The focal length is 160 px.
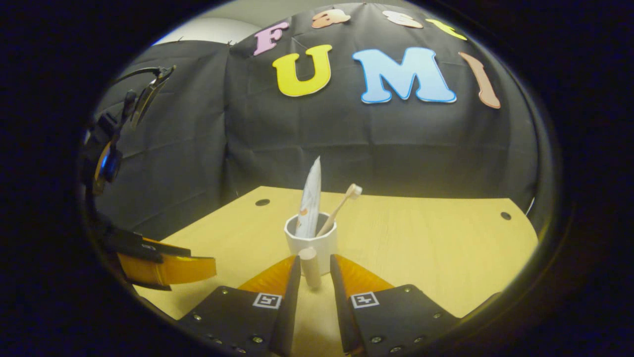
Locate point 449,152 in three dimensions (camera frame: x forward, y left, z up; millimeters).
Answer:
(407, -466, 121)

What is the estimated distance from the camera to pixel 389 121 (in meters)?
0.49

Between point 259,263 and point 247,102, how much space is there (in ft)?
2.92

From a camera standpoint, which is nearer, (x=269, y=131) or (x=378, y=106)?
(x=378, y=106)

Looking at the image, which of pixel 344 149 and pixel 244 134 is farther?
pixel 244 134

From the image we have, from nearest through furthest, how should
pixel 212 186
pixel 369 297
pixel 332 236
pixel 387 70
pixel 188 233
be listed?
pixel 369 297
pixel 332 236
pixel 188 233
pixel 387 70
pixel 212 186

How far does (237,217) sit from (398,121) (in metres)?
0.65

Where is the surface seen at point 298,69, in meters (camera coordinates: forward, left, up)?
(0.555, 0.089, 0.598)

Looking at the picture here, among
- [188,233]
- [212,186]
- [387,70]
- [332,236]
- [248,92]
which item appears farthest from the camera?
[212,186]

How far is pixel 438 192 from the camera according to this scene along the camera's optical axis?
0.47 metres

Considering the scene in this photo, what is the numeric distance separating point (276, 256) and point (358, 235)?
0.19 m

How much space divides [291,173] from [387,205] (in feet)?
1.54

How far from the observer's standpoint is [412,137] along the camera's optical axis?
1.529ft

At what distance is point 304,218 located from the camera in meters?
0.22

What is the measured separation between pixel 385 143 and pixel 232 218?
0.59m

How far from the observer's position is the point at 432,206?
0.39 meters

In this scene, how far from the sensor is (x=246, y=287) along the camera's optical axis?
76mm

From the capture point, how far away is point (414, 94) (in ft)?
1.32

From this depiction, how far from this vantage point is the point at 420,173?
48.8 centimetres

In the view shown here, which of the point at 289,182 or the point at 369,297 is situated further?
the point at 289,182

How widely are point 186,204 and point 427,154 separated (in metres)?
1.26

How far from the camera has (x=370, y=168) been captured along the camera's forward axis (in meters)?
0.58

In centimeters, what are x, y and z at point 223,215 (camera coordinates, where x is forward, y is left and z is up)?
(44.6, 30.9, -12.3)
